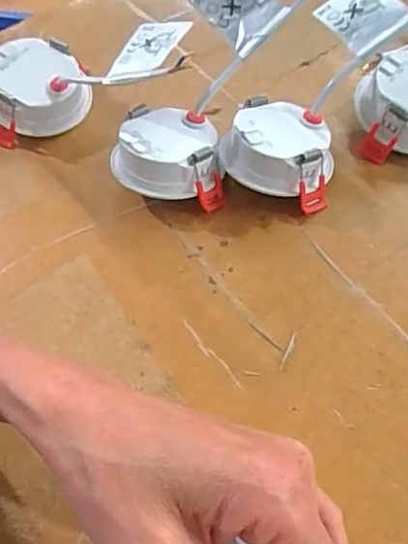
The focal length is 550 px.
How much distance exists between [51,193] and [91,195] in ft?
0.092

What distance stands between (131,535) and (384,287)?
0.206 metres

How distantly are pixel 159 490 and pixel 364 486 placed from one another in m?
0.128

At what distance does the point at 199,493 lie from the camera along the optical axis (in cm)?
15.3

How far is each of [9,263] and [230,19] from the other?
0.204 meters

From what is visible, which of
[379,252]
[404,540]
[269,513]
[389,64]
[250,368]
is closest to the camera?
[269,513]

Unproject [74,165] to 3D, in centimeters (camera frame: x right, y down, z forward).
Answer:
(-8.8, -7.1, 39.2)

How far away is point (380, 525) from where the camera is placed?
23.1cm

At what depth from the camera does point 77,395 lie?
18.7cm

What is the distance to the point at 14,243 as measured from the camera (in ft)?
1.156

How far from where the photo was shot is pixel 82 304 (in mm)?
320

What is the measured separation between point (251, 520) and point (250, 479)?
11mm

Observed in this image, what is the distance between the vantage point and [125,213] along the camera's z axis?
359mm

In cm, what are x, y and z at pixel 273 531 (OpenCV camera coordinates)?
(1.9, 7.2, 14.4)

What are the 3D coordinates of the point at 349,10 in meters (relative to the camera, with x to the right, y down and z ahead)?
(0.090, -0.160, 0.352)

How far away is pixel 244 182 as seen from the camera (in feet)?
1.116

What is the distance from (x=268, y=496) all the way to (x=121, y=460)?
1.85 inches

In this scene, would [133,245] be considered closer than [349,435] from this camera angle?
No

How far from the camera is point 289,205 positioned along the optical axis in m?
0.338

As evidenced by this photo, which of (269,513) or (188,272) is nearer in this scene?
(269,513)

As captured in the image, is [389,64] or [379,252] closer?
[379,252]

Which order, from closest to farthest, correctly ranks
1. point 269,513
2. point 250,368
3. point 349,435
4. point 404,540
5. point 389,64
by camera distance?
point 269,513
point 404,540
point 349,435
point 250,368
point 389,64

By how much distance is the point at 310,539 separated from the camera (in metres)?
0.144
